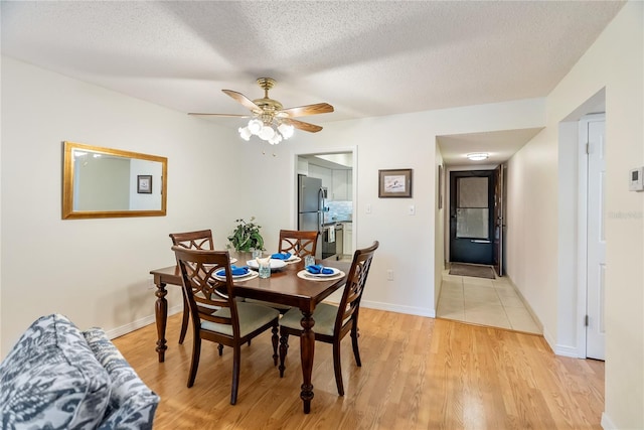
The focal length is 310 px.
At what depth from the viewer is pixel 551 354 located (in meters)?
2.50

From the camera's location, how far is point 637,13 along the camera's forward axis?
144 cm

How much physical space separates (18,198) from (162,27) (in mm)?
1666

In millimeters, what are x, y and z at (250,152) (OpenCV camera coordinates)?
(-1015, -880, 4305)

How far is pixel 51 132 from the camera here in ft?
7.86

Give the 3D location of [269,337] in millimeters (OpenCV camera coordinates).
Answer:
(-491, 1141, 2836)

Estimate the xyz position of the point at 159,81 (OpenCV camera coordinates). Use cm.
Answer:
(-137, -113, 258)

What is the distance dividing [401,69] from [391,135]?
1199mm

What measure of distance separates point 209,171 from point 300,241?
1.64 metres

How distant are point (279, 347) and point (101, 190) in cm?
210

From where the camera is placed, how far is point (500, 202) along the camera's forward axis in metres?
5.40

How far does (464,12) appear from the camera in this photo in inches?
64.5

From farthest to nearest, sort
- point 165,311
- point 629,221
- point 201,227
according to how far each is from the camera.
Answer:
1. point 201,227
2. point 165,311
3. point 629,221

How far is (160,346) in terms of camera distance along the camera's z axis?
2.39m

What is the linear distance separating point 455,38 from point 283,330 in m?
2.18

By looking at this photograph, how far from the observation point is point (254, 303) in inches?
93.6

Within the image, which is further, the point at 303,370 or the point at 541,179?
the point at 541,179

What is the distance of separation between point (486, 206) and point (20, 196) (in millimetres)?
6629

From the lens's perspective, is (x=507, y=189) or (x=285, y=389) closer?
(x=285, y=389)

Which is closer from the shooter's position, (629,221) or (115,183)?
(629,221)

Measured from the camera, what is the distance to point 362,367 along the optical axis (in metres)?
2.31

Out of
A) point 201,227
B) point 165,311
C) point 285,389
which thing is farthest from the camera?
point 201,227

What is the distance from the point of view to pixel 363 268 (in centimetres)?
212
